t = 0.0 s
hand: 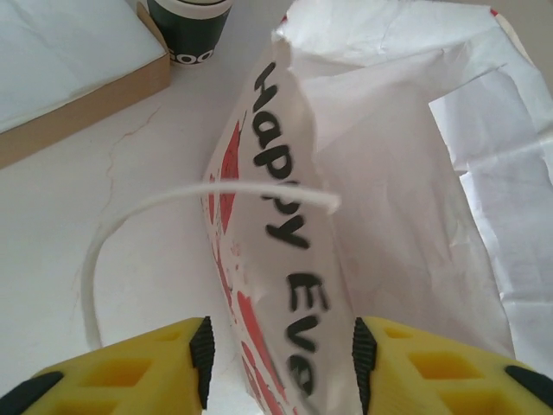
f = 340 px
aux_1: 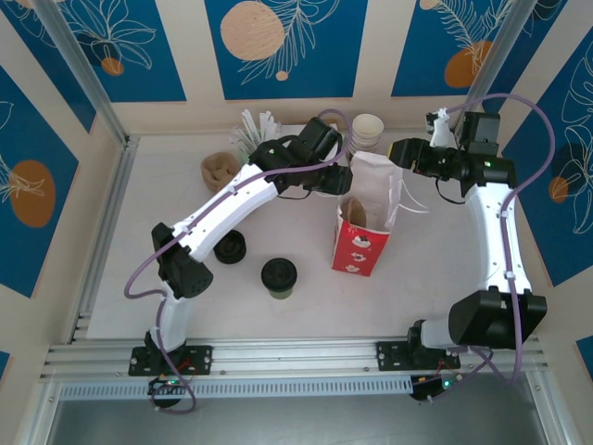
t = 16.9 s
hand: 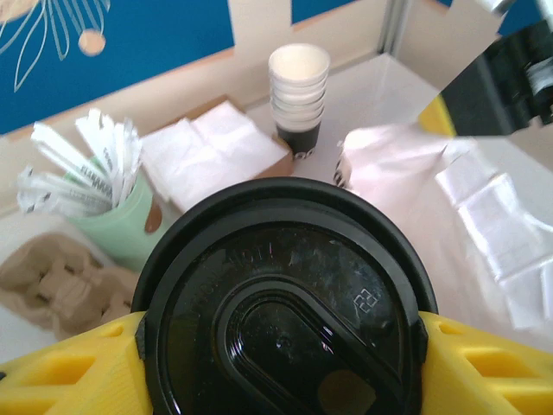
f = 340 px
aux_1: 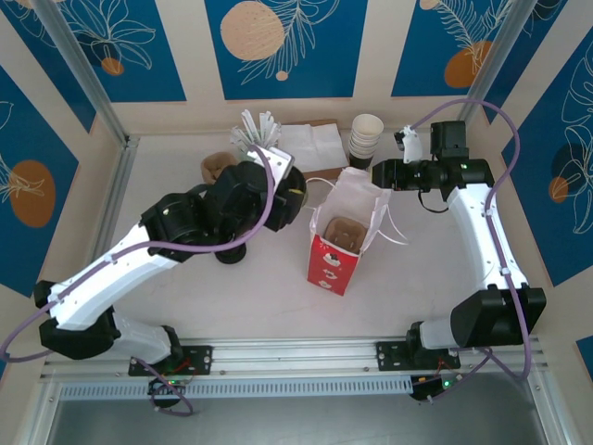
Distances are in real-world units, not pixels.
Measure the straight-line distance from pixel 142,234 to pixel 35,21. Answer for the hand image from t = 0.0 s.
About 8.2 in apart.
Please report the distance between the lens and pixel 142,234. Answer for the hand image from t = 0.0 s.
12.9 in or so.
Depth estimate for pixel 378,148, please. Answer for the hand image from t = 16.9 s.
I'd say 12.9 in.
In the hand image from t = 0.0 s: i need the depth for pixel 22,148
I'd say 11.6 in.
